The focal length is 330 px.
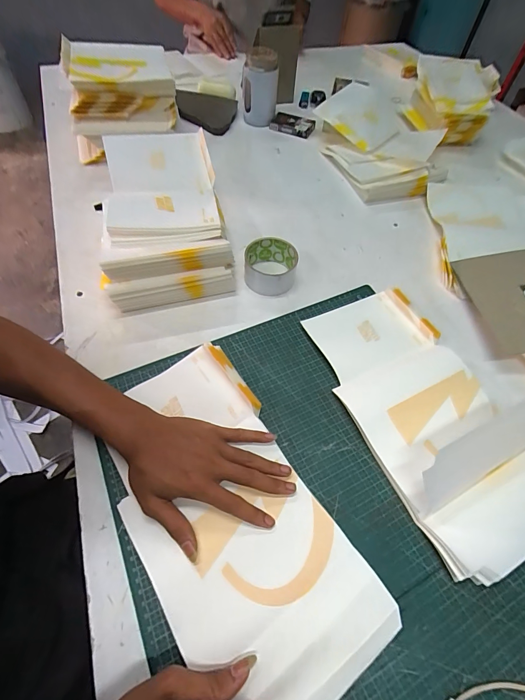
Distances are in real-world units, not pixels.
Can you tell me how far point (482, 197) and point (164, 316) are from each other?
2.089 feet

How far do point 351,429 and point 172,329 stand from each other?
282mm

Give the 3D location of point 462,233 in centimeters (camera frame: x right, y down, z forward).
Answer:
(36.9, -21.5, 61.5)

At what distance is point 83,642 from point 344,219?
0.72m

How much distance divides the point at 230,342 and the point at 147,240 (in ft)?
0.64

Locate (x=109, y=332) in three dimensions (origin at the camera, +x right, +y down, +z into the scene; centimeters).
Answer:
(-21.9, -2.5, 47.8)

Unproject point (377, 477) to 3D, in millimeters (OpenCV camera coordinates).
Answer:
(132, 147, 382)

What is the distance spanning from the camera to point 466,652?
30.5cm

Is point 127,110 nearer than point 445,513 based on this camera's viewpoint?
No

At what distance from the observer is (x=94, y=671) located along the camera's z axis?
0.931 feet

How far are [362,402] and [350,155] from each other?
60.4cm

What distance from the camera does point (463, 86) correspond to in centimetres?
88.4

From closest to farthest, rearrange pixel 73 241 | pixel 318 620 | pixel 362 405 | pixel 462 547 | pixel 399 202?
pixel 318 620, pixel 462 547, pixel 362 405, pixel 73 241, pixel 399 202

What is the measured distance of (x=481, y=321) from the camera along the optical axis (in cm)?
52.1

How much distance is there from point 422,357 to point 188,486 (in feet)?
1.13

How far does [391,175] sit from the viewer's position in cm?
70.6

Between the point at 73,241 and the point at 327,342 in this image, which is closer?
the point at 327,342

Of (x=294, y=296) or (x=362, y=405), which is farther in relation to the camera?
(x=294, y=296)

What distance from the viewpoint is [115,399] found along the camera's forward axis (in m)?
0.37

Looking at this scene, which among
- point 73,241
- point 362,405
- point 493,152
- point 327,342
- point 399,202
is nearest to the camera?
point 362,405

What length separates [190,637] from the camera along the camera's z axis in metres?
0.29

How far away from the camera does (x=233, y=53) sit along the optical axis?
1275mm

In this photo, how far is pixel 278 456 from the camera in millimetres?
380
